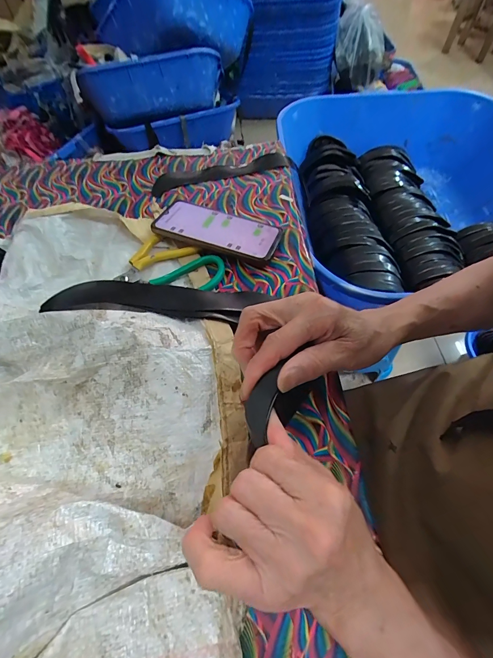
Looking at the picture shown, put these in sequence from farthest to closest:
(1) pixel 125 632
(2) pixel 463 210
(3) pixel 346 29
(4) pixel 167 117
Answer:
(3) pixel 346 29 > (4) pixel 167 117 > (2) pixel 463 210 > (1) pixel 125 632

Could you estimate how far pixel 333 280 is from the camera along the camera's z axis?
1.503ft

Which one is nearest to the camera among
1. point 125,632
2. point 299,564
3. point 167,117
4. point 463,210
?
point 299,564

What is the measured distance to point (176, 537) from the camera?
229mm

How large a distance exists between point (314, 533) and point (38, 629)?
185 millimetres

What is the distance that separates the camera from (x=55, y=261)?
39.7 cm

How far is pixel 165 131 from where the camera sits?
4.849 ft

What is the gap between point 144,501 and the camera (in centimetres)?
26.9

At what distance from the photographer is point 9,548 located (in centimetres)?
19.7

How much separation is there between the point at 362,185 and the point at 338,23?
2014 millimetres

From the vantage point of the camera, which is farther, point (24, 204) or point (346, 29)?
point (346, 29)

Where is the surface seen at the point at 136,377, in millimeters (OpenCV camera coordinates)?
(-103, 45, 299)

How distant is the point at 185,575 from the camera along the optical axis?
222mm

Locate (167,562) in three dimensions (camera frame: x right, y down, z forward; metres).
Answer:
(-0.056, 0.165, 0.227)

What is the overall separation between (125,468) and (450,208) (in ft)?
2.960

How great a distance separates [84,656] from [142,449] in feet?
0.437

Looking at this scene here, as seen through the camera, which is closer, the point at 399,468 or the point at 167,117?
the point at 399,468

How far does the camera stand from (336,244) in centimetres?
61.2

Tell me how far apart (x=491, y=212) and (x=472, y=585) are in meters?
0.735

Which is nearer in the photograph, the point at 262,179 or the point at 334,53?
the point at 262,179

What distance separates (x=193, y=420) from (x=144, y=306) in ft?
0.475

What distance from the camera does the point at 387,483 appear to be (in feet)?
1.267

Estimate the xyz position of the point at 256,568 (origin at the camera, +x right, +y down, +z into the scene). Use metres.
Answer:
(0.005, 0.123, 0.165)
